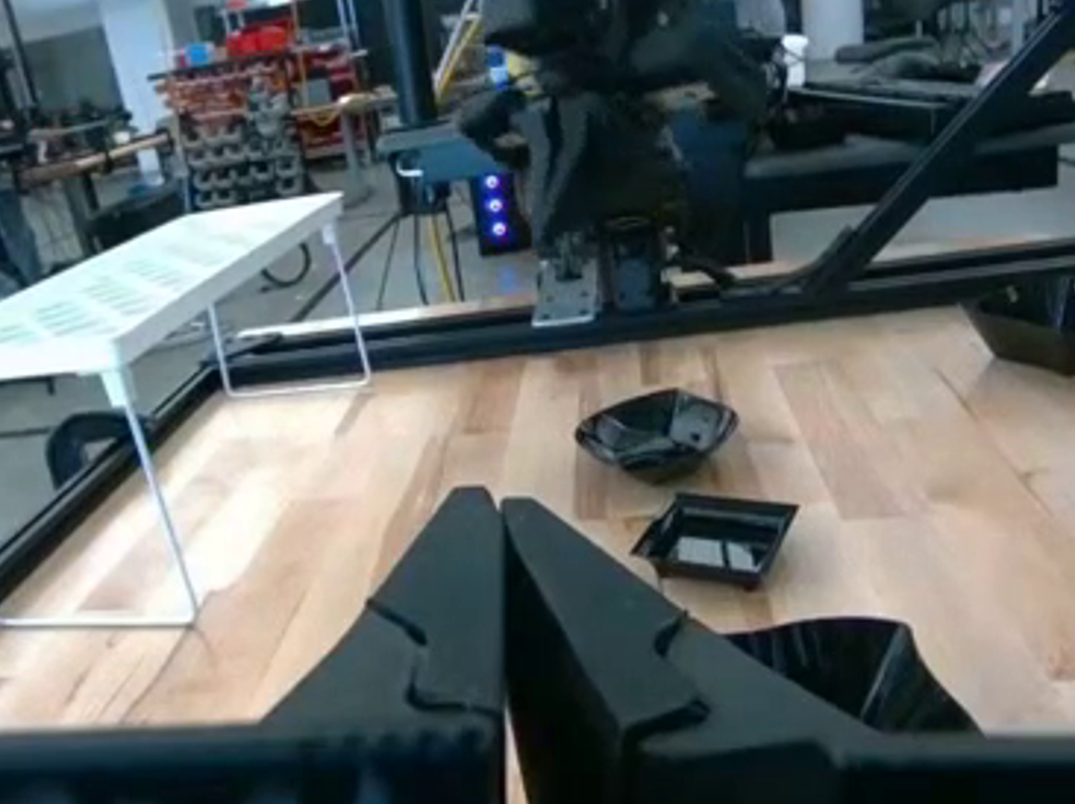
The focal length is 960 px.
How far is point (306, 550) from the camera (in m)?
0.504
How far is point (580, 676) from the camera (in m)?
0.072
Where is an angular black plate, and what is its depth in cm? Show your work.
Location: (718, 535)
Opposite edges: (651, 526), (776, 548)
Apparent span = sqrt((776 - 651)**2 + (548 - 526)**2) = 127 px
Real span ~ 5.4 cm
Depth = focal length * real span / apparent span = 960 * 5.4 / 127 = 40.8 cm
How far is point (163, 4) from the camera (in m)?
4.463
